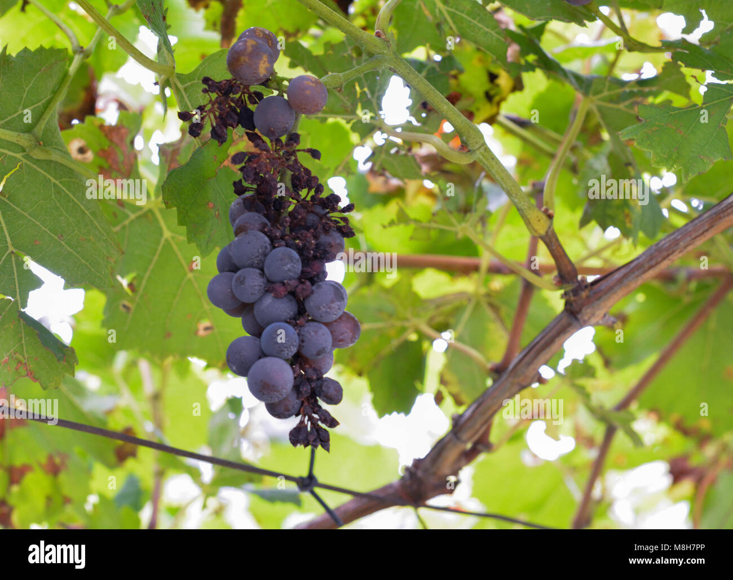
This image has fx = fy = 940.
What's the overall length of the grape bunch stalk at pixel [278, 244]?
14.2cm.
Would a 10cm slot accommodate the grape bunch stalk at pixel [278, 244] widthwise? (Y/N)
Y.
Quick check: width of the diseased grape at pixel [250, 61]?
1.6cm.
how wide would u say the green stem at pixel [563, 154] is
0.4cm.
